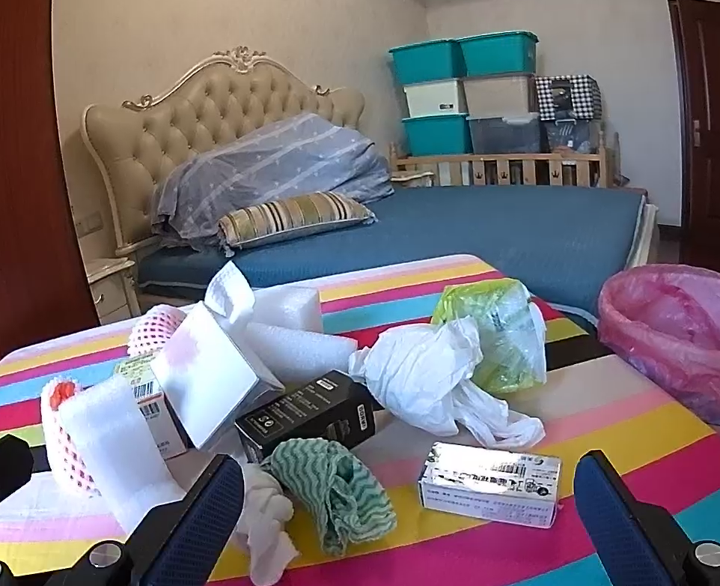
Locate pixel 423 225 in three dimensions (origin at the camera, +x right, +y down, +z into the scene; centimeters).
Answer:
(21.7, -23.2, 157.1)

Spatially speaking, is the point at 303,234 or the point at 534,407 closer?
the point at 534,407

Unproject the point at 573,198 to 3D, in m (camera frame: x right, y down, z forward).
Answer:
(0.913, -0.427, 1.827)

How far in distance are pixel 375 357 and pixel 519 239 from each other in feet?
3.562

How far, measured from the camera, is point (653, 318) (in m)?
0.458

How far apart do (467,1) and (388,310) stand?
4522mm

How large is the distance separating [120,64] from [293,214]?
1.377m

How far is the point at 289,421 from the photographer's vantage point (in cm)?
27.2

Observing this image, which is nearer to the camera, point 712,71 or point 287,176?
point 287,176

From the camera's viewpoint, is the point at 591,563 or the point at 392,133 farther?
the point at 392,133

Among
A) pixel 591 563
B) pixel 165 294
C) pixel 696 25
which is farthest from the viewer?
pixel 696 25

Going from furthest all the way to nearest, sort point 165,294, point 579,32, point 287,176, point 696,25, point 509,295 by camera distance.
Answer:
point 579,32 → point 696,25 → point 287,176 → point 165,294 → point 509,295

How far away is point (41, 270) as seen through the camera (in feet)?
2.614

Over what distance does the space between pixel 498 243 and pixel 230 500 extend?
1.240m

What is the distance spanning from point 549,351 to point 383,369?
178 millimetres

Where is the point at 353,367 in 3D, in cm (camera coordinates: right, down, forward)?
(-0.4, 4.7, 29.3)

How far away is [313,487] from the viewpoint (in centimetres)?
22.9

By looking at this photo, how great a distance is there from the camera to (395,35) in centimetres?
374.3

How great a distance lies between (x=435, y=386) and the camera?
0.272 m

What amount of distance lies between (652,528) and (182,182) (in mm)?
2017

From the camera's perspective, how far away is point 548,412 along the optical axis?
0.299 meters

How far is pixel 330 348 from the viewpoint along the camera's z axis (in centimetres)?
34.6

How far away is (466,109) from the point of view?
3.412 metres
